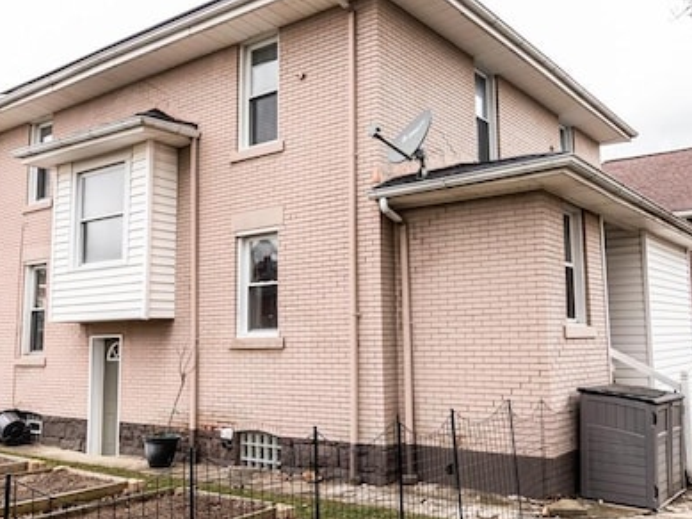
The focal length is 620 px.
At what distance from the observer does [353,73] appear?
889cm

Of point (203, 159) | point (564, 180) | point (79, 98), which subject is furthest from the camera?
point (79, 98)

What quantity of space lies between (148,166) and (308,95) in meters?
3.08

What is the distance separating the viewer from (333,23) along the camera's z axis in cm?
932

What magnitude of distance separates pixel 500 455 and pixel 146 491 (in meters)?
4.46

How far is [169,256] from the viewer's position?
35.4 ft

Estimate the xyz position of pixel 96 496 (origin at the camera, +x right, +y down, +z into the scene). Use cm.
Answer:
(-302, 289, 776)

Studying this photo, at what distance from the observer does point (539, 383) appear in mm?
7402

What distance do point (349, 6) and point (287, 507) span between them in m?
6.79

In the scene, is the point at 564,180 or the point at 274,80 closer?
the point at 564,180

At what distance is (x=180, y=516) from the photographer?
265 inches

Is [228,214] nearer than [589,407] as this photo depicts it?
No

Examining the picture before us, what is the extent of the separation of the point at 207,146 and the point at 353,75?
10.5ft

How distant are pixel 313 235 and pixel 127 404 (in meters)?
4.96

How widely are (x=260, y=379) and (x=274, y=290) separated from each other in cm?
138

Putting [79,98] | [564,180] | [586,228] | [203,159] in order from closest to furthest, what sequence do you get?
1. [564,180]
2. [586,228]
3. [203,159]
4. [79,98]

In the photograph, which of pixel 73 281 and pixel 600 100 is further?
pixel 600 100

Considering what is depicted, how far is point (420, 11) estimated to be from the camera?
30.8 ft

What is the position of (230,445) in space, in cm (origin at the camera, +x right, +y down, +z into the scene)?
(-180, 291, 985)

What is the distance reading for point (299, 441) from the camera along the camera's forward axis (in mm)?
9059

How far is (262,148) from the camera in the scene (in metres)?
9.99

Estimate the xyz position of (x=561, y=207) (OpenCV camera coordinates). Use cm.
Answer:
(289, -71, 814)

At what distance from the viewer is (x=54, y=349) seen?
12.8 m
